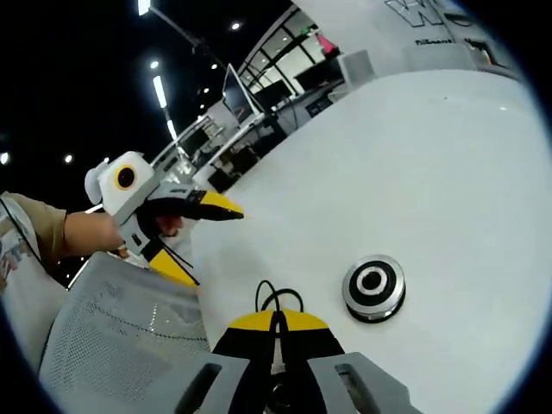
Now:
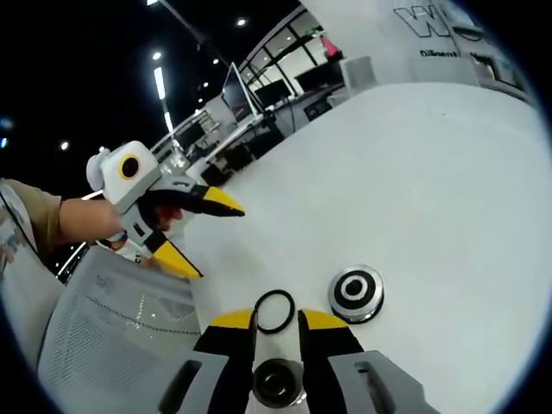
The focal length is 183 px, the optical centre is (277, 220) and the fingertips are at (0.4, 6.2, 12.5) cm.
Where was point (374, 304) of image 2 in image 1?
[395, 299]
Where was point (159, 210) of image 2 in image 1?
[159, 218]
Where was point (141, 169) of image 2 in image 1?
[137, 179]
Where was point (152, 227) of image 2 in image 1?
[149, 236]
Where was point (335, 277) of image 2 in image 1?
[349, 270]
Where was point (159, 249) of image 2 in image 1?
[155, 258]
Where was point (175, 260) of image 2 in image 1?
[171, 268]
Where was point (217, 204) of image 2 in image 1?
[215, 208]
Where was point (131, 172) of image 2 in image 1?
[127, 182]
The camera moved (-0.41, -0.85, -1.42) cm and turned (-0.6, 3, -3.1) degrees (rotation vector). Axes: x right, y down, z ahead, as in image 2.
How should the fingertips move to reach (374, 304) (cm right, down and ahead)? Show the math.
In image 1: (395, 299)
Lens distortion: too large to triangulate
Depth ≈ 10.2 cm
Right of the camera ≈ 6.5 cm
Down from the camera ≈ 5.8 cm
Offset = (right, down, depth) − fingertips = (6.5, 5.8, 10.2) − (0.4, 6.2, 12.5) = (6.1, -0.4, -2.3) cm
Between the fingers? no
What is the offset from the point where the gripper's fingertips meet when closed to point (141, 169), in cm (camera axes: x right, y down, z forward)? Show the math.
In image 1: (137, 179)
Lens distortion: too large to triangulate
Depth ≈ 16.1 cm
Right of the camera ≈ -15.8 cm
Down from the camera ≈ -5.8 cm
Offset = (right, down, depth) − fingertips = (-15.8, -5.8, 16.1) − (0.4, 6.2, 12.5) = (-16.2, -12.0, 3.6) cm
Between the fingers? no
